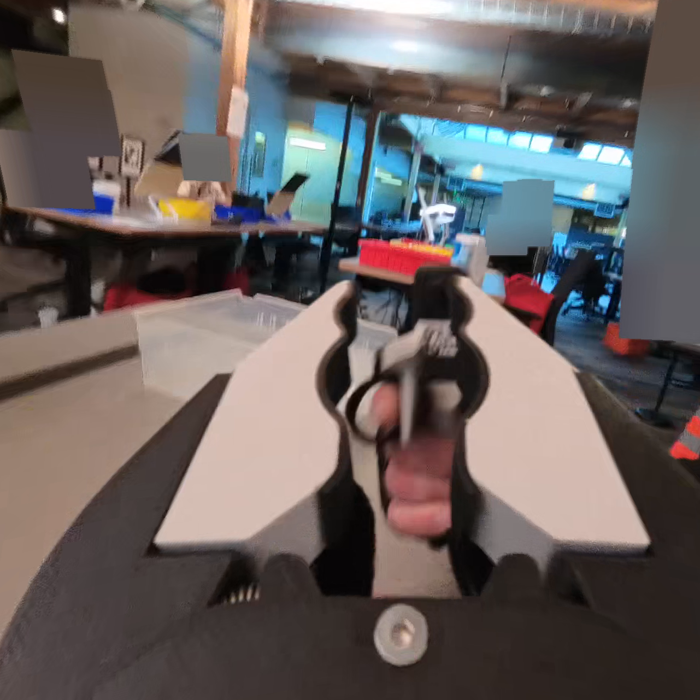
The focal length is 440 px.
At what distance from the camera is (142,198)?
10.141 feet

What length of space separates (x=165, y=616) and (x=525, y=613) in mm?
44

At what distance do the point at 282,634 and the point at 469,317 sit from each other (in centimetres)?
8.0

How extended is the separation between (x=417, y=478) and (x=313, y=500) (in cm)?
22.1

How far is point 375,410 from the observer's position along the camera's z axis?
262 mm

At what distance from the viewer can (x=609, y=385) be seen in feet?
11.152

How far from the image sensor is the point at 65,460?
1.486 ft

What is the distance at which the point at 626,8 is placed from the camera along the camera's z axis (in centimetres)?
284.8

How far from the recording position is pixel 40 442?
476mm

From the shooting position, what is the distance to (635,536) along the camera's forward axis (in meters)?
0.059

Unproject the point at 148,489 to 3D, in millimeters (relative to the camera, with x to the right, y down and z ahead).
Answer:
(-31, 22, 75)

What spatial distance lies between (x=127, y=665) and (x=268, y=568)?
1.7 centimetres

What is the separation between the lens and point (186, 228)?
8.625 ft

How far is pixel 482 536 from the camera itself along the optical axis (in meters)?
0.071

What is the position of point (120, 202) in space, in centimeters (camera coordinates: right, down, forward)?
(-135.4, -89.7, 282.3)

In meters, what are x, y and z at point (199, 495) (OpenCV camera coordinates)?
(-0.023, 0.022, 0.073)
